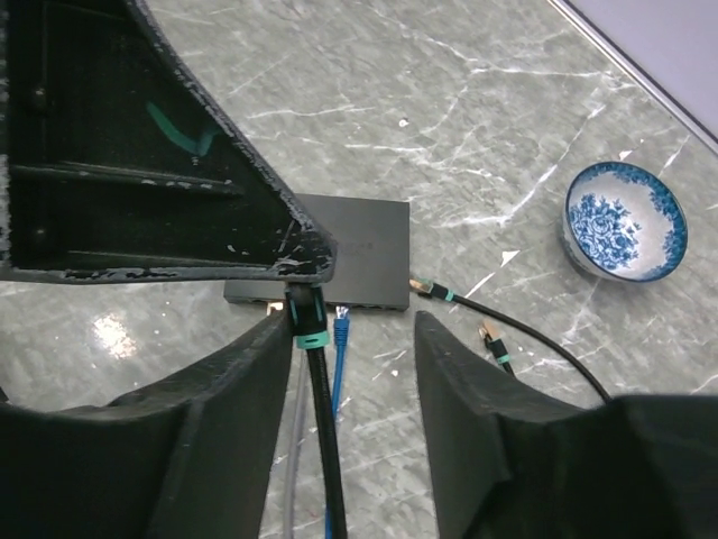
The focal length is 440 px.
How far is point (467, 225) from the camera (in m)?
0.441
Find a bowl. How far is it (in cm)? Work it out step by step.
Pixel: (624, 219)
Edges: (622, 279), (628, 164)
Size in pixels = √((628 - 622)² + (279 - 164)²) = 115 px
Physical size ≈ 11.1 cm
Distance = focal length × physical size / size in pixels = 440 × 11.1 / 115 = 42.5 cm
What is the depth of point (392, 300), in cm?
38.3
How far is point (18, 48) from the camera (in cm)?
8.6
